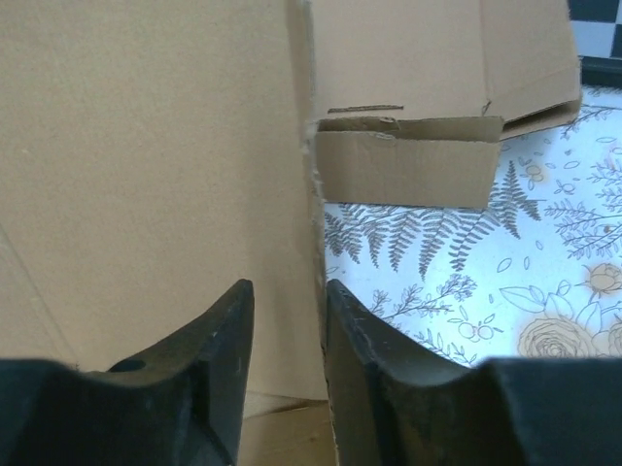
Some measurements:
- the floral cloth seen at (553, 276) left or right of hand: right
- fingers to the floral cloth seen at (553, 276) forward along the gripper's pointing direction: 6 centimetres
